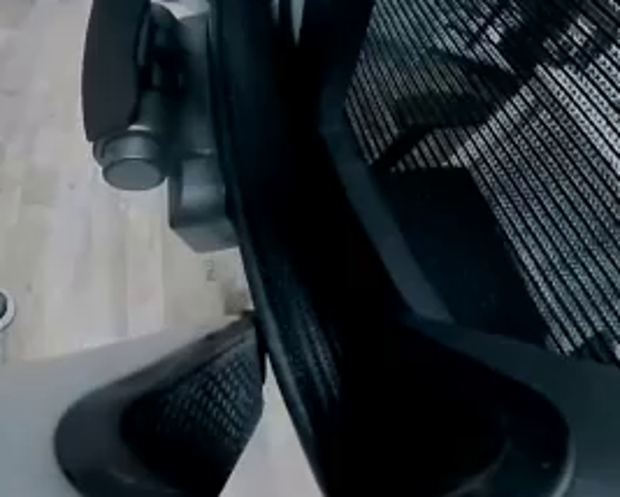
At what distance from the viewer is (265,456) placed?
890 millimetres

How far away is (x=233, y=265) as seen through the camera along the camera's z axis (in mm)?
1054

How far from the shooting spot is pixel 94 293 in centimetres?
86.5

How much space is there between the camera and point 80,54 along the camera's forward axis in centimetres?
106.9

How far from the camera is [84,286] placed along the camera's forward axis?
2.824 ft

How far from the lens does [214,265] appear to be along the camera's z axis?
1.029m

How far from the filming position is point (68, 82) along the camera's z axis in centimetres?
101.4

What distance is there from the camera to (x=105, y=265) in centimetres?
90.1

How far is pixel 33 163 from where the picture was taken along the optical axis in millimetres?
888
